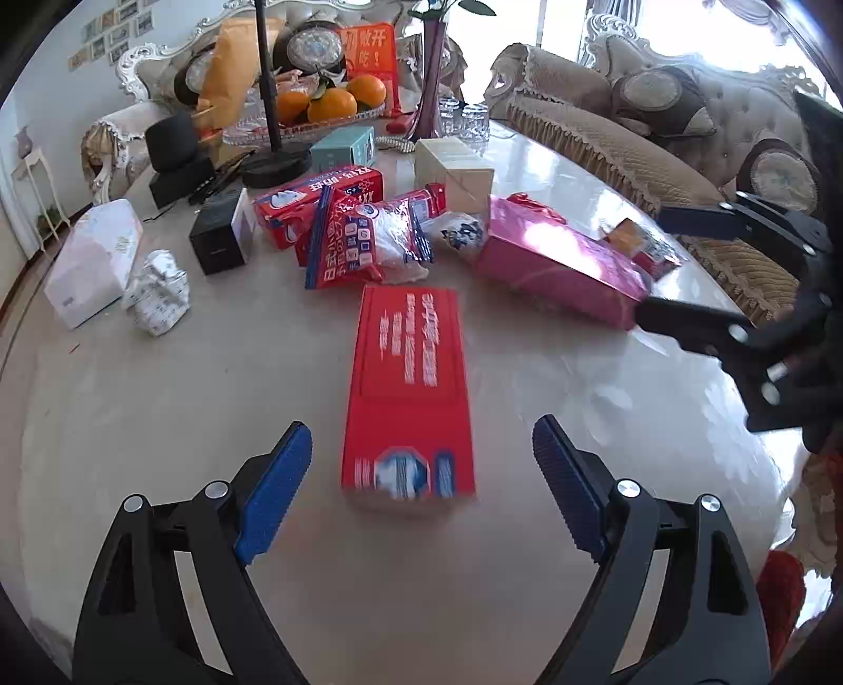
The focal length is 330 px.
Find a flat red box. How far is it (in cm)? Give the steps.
Position in the image: (409, 390)
Opposite edges: (348, 400), (469, 400)
Apparent size = 469 - 348 = 121 px
Physical size ≈ 4.7 cm
Depth = focal length * physical size / apparent size = 330 * 4.7 / 121 = 12.8 cm
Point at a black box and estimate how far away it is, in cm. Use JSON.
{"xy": [219, 235], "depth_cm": 20.2}
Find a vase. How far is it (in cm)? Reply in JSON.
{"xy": [429, 85], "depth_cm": 32.9}
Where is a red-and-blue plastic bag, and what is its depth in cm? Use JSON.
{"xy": [369, 237], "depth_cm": 18.6}
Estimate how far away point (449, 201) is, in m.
0.259
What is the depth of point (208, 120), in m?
0.345
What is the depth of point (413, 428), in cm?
11.6
